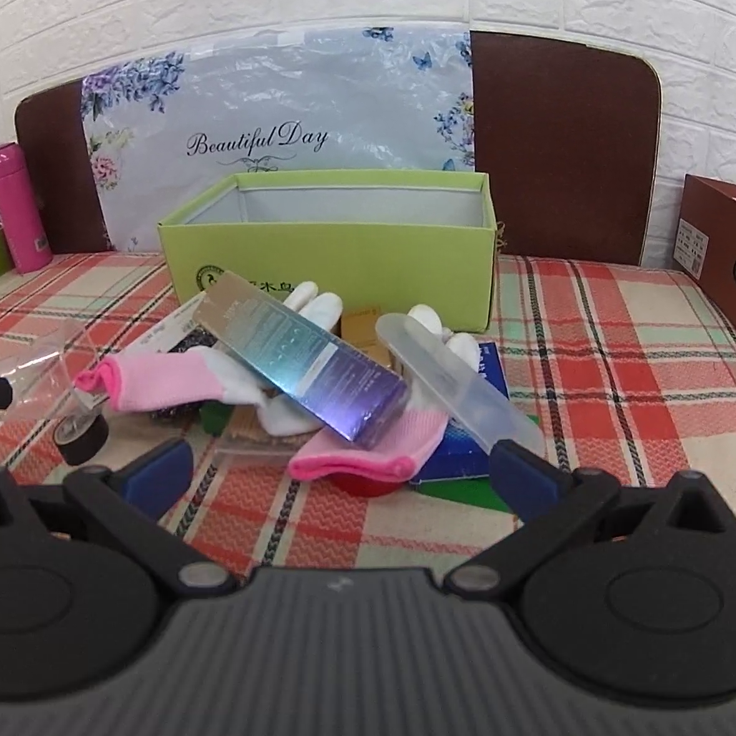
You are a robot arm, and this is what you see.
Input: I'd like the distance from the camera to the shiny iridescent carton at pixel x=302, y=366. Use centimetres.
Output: 23.7 centimetres
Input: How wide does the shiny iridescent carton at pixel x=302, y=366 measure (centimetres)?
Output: 3.9 centimetres
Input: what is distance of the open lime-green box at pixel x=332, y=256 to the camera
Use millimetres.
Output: 343 millimetres
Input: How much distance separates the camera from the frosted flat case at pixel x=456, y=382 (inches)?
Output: 9.0 inches
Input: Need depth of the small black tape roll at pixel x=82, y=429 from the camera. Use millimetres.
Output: 264 millimetres
